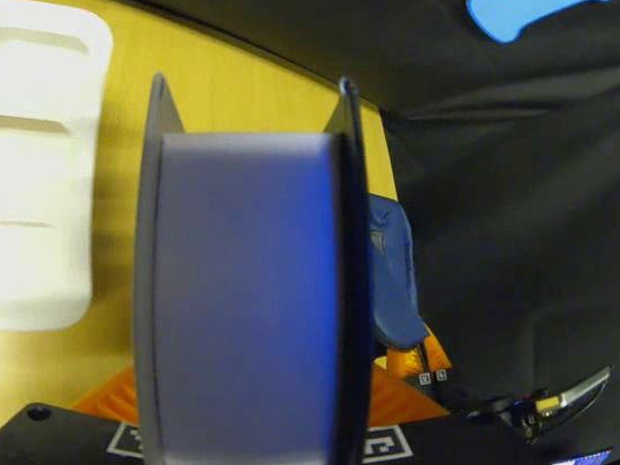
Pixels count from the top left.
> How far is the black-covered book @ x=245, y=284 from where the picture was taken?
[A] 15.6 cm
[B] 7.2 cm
B
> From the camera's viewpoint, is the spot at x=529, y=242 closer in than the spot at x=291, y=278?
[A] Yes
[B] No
B
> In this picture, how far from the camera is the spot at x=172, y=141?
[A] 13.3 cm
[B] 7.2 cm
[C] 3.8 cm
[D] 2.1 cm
B
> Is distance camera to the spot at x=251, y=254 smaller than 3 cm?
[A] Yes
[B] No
B
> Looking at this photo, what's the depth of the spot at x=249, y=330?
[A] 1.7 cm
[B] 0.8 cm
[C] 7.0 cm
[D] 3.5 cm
C
